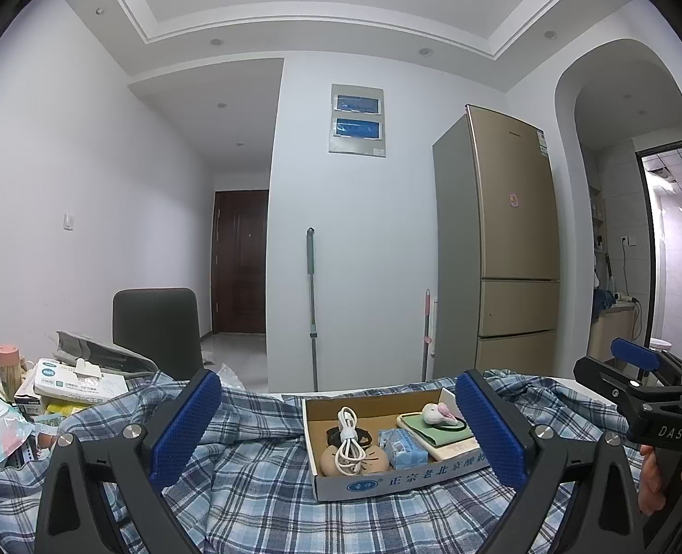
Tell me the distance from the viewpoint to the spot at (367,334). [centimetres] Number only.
151
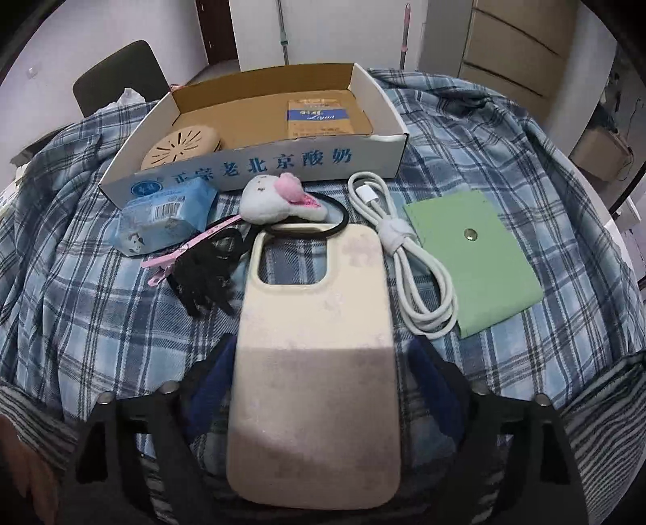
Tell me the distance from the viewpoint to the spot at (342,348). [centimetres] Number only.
11
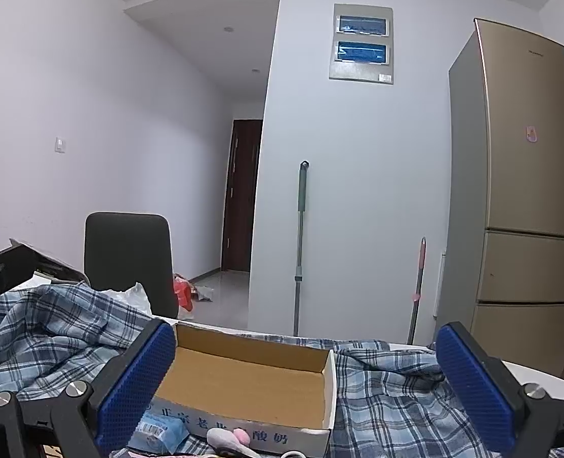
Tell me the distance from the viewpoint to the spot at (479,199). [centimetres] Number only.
94
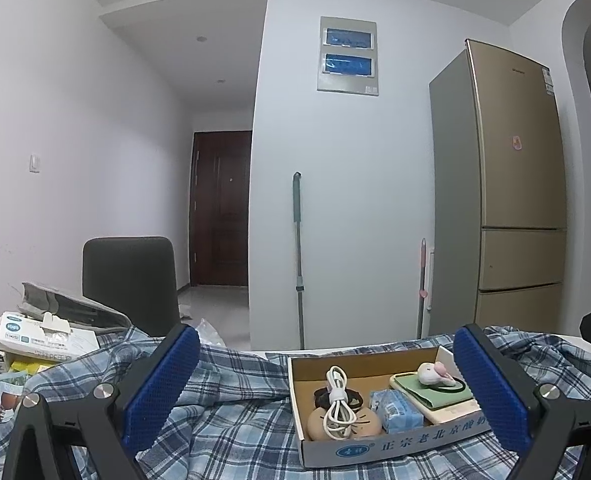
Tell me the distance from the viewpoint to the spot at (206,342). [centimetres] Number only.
42
